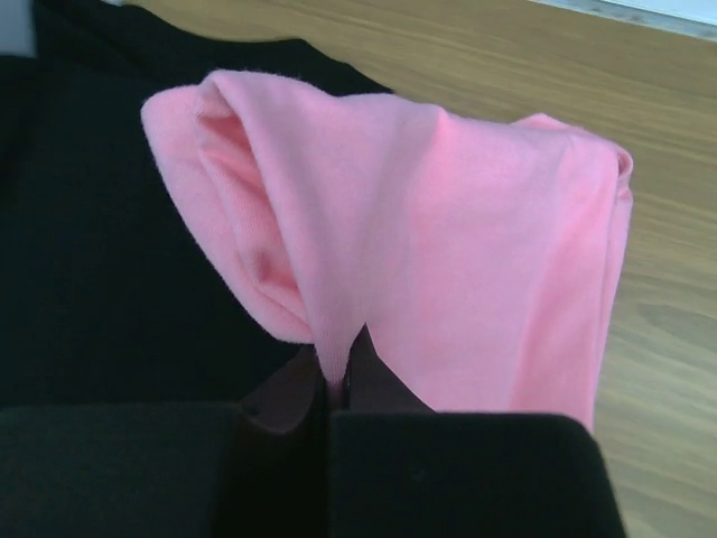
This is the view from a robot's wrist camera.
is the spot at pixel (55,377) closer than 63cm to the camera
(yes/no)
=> Yes.
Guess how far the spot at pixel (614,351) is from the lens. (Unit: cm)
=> 22cm.
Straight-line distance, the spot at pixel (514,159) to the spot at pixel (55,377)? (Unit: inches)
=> 11in.
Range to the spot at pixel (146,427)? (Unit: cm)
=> 3cm.
